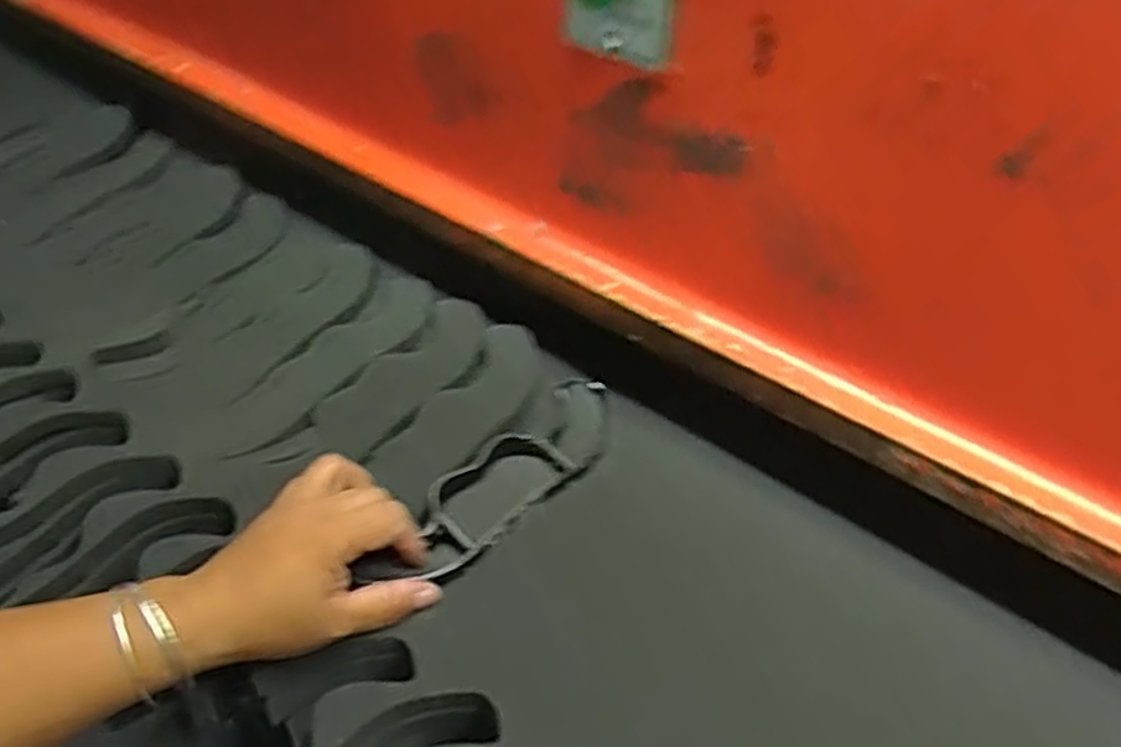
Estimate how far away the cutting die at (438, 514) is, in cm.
53.3
